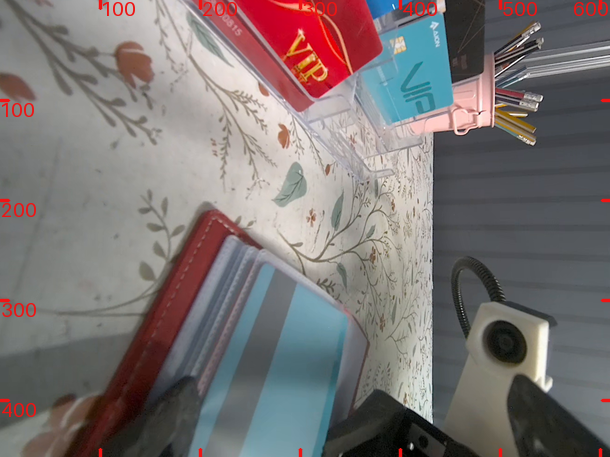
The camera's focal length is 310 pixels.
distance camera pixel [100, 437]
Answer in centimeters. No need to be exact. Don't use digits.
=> nine centimetres
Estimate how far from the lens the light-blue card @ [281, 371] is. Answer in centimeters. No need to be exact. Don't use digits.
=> twelve centimetres
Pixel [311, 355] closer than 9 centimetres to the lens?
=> no
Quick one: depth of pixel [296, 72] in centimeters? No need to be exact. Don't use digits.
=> fifteen centimetres
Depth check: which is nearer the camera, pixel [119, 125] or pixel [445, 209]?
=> pixel [119, 125]
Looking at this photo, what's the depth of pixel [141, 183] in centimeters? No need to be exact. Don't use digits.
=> ten centimetres
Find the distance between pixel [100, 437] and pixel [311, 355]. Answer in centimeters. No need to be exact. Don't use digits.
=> seven centimetres
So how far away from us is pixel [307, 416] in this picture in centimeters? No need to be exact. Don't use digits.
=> thirteen centimetres
